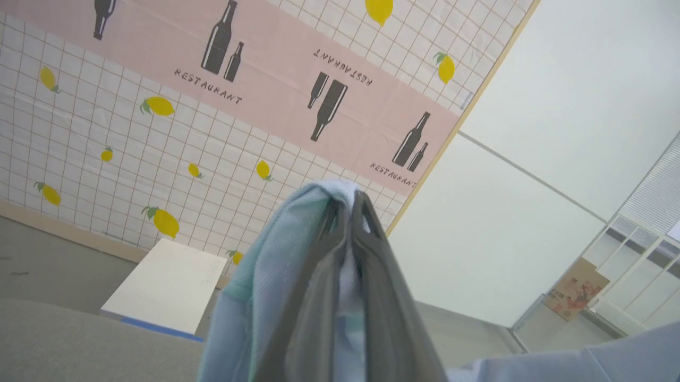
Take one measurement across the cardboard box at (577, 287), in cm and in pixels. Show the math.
Physical span ≈ 49.4 cm
Endpoints: (555, 312), (595, 269)
Apparent span = sqrt((595 - 555)^2 + (312 - 269)^2) = 59 px
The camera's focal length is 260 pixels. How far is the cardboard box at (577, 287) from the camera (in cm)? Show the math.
Depth = focal length * physical span / apparent span = 260 * 49.4 / 59 = 217.7 cm
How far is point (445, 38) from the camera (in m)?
0.687
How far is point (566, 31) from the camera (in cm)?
87.2
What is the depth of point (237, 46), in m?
0.641
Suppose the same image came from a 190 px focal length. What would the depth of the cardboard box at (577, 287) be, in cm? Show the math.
Depth = focal length * physical span / apparent span = 190 * 49.4 / 59 = 159.1 cm
